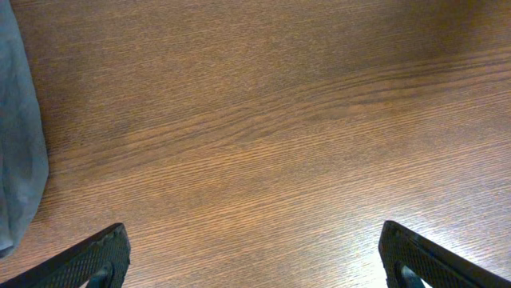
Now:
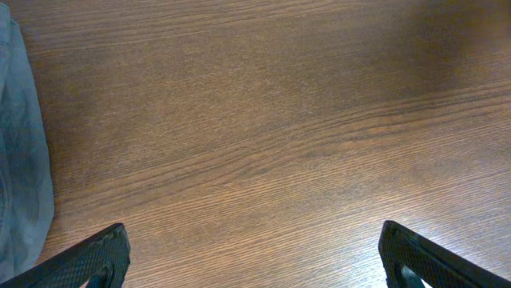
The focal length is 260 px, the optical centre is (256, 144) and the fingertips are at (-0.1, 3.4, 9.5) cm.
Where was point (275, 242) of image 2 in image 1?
[278, 207]
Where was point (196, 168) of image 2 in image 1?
[196, 129]
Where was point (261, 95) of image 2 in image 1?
[266, 53]
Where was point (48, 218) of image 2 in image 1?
[43, 178]
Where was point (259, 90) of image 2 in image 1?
[264, 48]
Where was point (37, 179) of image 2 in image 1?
[30, 137]
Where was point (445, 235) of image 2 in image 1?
[452, 203]
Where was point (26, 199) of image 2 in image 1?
[19, 158]
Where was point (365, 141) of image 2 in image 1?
[375, 105]
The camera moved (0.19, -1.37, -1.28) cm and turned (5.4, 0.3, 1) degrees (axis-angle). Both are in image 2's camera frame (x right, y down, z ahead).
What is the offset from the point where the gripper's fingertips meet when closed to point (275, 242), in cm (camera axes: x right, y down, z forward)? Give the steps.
Same point in image 1: (278, 207)
Lens distortion: small
With the camera's turn undone = (278, 207) rotated by (-5.4, -0.3, -1) degrees = (279, 233)
Parallax in y = 233 - 242 = -9 px, too small to triangulate
Depth by eye ≈ 24.8 cm
Right of the camera = (x - centre x) × depth / focal length = (275 - 256) × 24.8 / 260 = 1.8 cm
Down from the camera = (y - centre y) × depth / focal length = (242 - 144) × 24.8 / 260 = 9.3 cm
Offset = (right, down, depth) - fingertips = (1.8, 9.3, 24.8) - (-0.1, 3.4, 9.5) = (1.9, 5.9, 15.3) cm
Between the fingers? no
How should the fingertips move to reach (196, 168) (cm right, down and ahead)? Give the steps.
Same point in image 1: (196, 129)
Lens distortion: small
With the camera's turn undone = (196, 129) rotated by (-5.4, -0.3, -1) degrees = (195, 155)
Parallax in y = 155 - 168 = -13 px
Pixels from centre = 155 - 144 = 11 px
Depth = (focal length × move down - pixels from centre × move ahead) / parallax = (260 × (-1.37) - 11 × (-1.28)) / (-13) = (-356.2 - (-14.08)) / (-13) = -342.12 / (-13) = 26.3 cm
Right of the camera = (x - centre x) × depth / focal length = (196 - 256) × 26.3 / 260 = -6.1 cm
Down from the camera = (y - centre y) × depth / focal length = (168 - 144) × 26.3 / 260 = 2.4 cm
Offset = (right, down, depth) - fingertips = (-6.1, 2.4, 26.3) - (-0.1, 3.4, 9.5) = (-6.0, -1.0, 16.8) cm
Between the fingers? no
